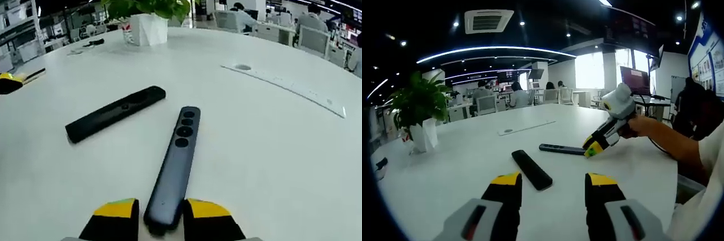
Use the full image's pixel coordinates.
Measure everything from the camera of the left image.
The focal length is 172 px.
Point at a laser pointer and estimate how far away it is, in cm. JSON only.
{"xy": [174, 165], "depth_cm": 13.9}
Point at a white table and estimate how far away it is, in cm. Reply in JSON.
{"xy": [273, 160], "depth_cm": 14.1}
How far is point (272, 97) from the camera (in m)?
0.237
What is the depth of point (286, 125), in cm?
17.8
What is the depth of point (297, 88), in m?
0.255
